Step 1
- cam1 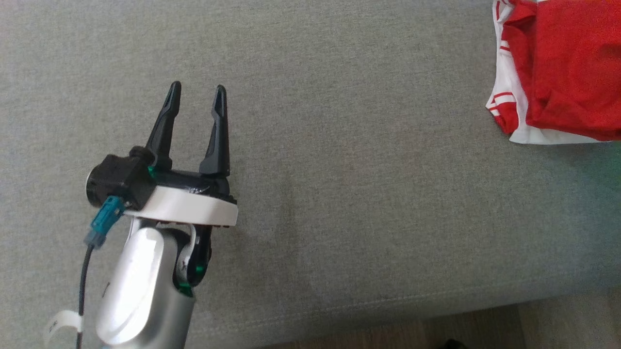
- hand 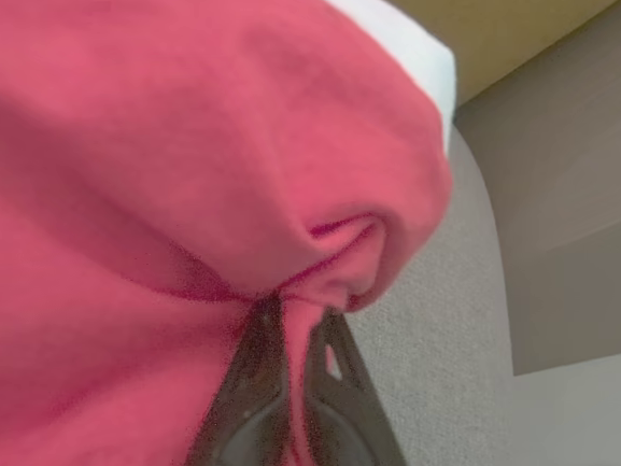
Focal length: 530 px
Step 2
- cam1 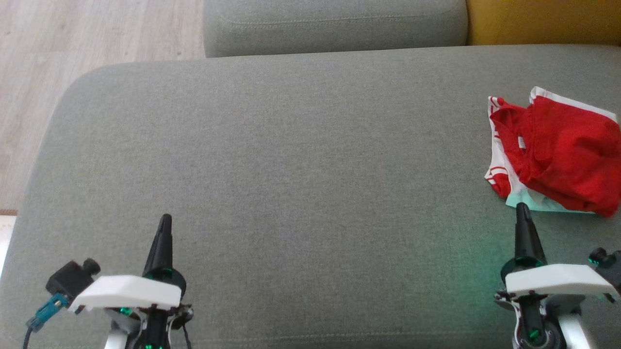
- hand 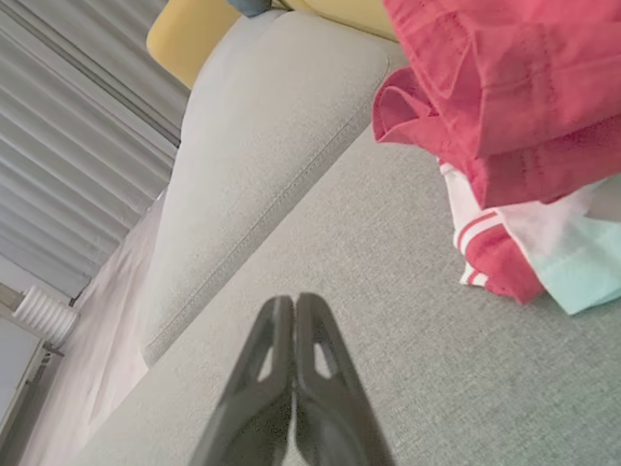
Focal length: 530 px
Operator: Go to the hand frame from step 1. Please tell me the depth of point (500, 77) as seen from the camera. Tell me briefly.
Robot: 49.0cm from the camera.
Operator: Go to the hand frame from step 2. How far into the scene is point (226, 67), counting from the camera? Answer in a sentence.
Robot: It's 165.4cm away.
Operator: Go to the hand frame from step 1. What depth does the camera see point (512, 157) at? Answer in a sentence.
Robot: It's roughly 47.3cm from the lens.
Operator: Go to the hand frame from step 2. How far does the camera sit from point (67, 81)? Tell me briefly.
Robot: 351.9cm.
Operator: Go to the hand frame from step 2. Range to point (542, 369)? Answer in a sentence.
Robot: The depth is 17.5cm.
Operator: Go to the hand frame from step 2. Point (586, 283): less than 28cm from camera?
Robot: Yes.
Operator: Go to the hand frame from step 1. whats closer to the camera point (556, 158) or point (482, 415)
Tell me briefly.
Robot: point (482, 415)
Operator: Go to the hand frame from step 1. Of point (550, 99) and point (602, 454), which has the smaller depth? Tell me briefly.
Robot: Looks like point (550, 99).
